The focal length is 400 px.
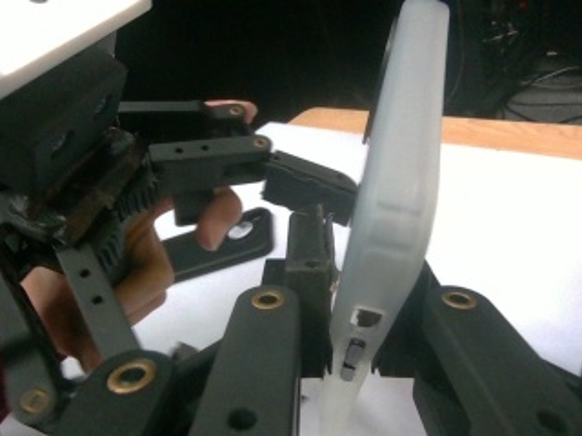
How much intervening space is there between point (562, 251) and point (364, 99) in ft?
4.76

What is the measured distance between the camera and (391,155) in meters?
0.06

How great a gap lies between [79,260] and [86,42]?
0.07m

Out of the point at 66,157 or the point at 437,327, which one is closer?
the point at 437,327

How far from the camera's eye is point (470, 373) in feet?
0.18

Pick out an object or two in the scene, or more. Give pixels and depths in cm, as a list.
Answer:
- case [393, 198]: 5.9 cm

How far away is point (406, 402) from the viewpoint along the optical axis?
9.47 inches

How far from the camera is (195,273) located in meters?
0.41

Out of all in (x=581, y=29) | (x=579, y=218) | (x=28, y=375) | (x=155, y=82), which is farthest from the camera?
(x=581, y=29)

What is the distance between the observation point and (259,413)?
0.05m

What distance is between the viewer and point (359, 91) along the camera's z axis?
162.3 centimetres

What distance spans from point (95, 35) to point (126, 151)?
1.67 inches

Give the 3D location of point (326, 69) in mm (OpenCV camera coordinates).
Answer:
(142, -592, 1570)

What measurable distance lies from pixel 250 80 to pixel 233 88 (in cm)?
7.9

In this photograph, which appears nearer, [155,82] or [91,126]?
[91,126]

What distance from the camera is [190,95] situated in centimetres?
124.8

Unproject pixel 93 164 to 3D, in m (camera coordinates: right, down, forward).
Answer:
(-0.070, -0.019, 0.142)

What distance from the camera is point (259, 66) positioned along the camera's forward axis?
1.42 metres
